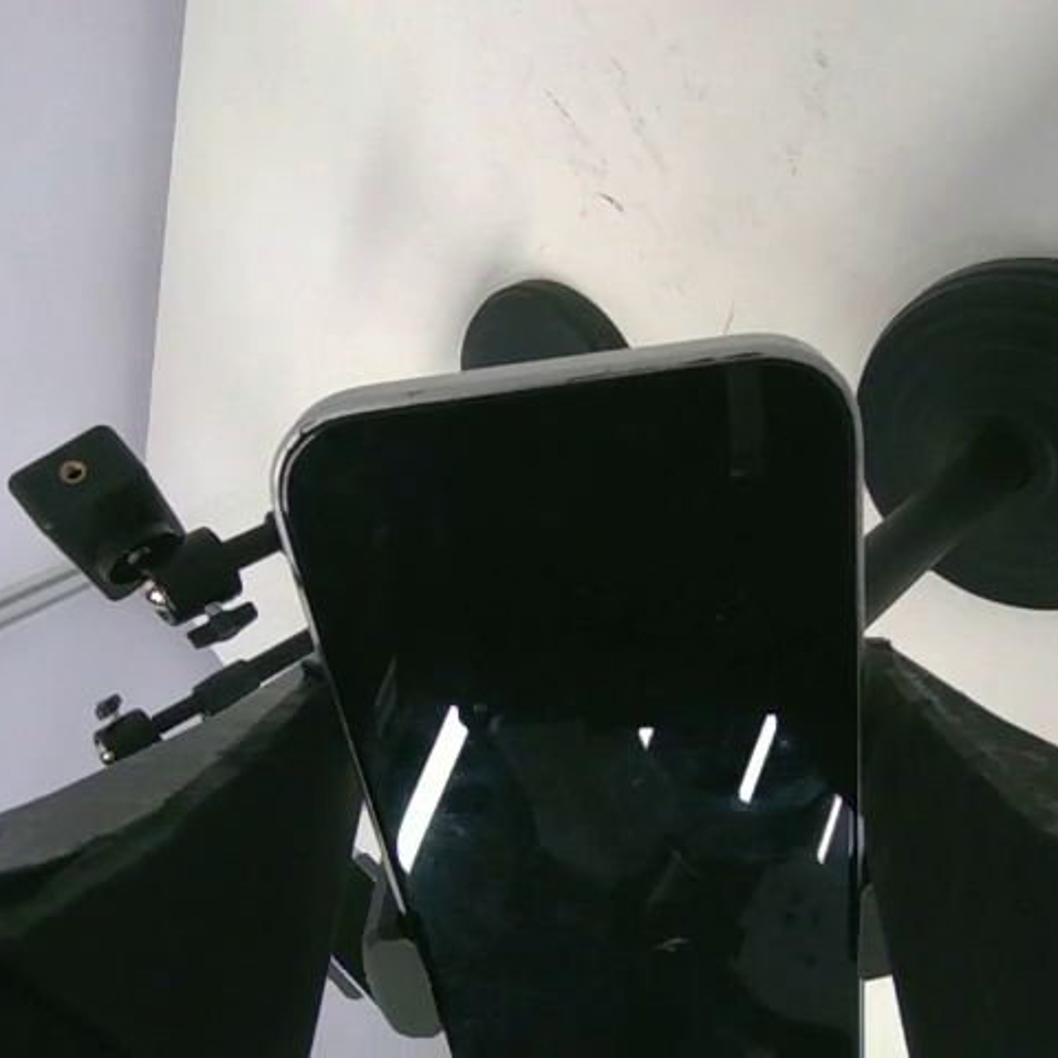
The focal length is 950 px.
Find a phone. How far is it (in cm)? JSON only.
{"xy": [571, 523], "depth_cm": 10.7}
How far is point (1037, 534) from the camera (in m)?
0.303
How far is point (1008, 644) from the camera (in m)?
0.337
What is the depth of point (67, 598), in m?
1.044
